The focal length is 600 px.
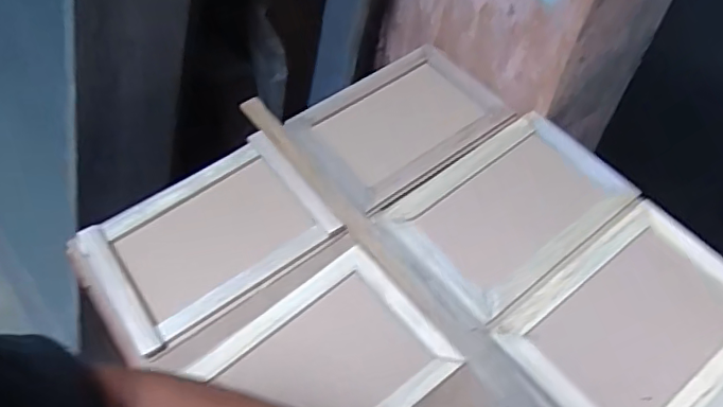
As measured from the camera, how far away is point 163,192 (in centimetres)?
82.9

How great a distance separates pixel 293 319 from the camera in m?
0.746

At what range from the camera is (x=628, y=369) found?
0.679 meters

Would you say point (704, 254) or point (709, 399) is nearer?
point (709, 399)

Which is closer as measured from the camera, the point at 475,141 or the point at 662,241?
the point at 662,241

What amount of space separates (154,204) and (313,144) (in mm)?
253

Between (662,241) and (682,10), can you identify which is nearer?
(662,241)

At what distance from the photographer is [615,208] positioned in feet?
2.627

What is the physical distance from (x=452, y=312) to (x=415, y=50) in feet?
1.562

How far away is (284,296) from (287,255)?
61mm

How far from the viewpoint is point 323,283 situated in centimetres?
75.7

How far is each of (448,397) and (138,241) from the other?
0.446 meters

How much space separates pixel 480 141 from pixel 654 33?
0.317m

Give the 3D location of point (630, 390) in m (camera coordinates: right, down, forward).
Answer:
(0.300, 0.209, 0.666)

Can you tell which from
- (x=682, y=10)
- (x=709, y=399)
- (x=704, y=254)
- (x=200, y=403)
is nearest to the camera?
(x=200, y=403)

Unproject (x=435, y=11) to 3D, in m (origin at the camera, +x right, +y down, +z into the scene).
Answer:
(0.122, -0.320, 0.991)

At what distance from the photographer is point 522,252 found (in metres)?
0.765

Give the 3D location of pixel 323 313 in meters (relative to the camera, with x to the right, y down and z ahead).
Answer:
(-0.048, 0.139, 0.758)

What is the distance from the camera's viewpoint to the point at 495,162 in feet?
2.779

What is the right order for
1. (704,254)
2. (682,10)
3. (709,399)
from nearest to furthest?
(709,399) < (704,254) < (682,10)

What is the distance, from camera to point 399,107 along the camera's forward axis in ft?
3.192

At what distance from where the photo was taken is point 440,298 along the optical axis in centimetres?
73.7

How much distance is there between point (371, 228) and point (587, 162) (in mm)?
324
